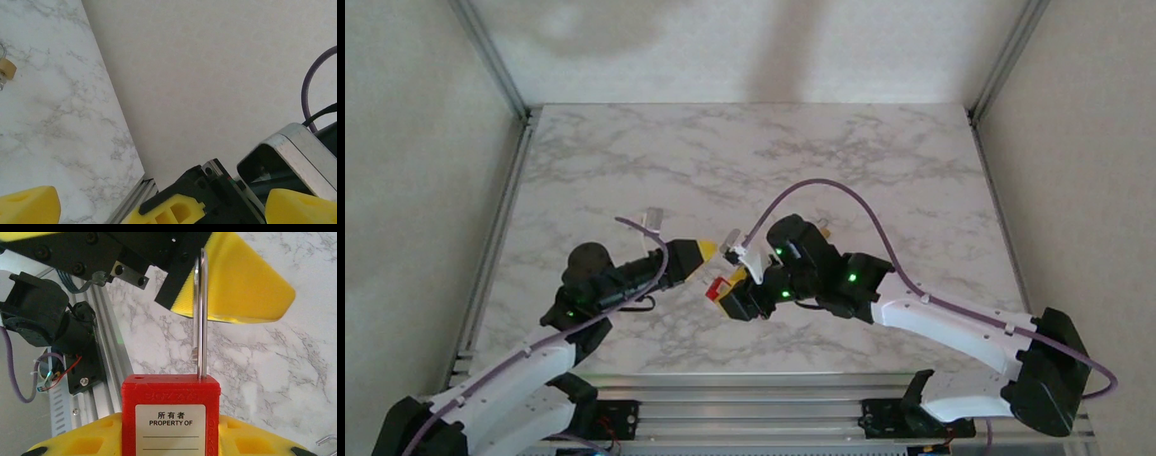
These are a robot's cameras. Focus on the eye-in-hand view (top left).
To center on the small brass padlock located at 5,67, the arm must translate left.
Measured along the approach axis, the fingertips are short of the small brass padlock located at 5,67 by 26.4 centimeters.
